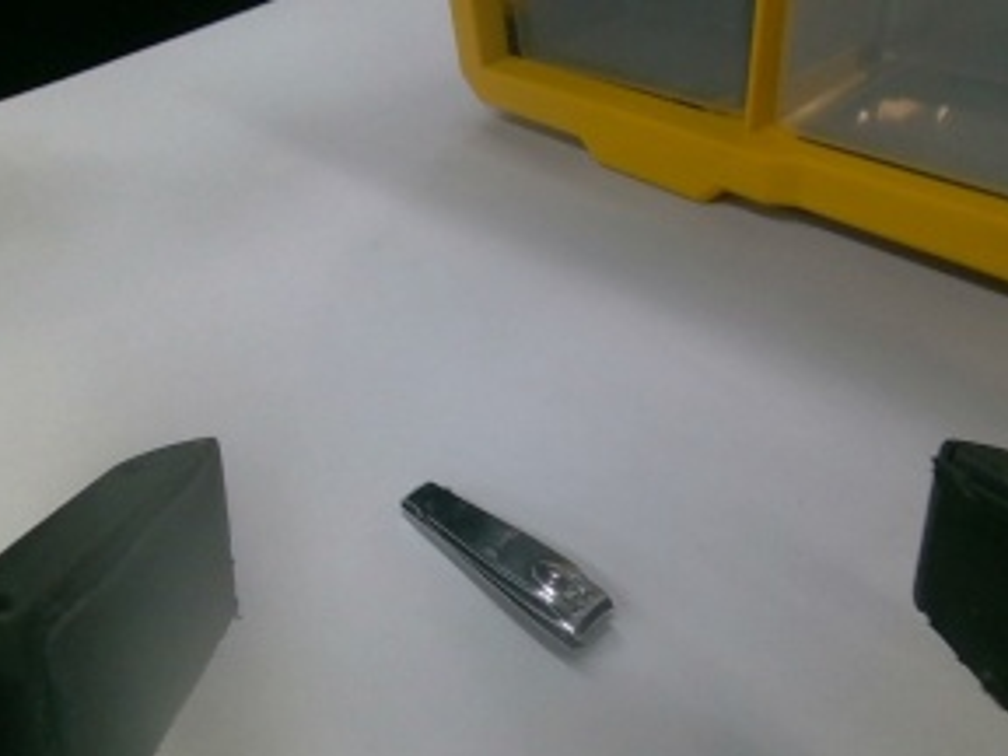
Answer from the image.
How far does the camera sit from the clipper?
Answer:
about 15.8 cm
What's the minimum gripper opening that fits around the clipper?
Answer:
about 1.2 cm
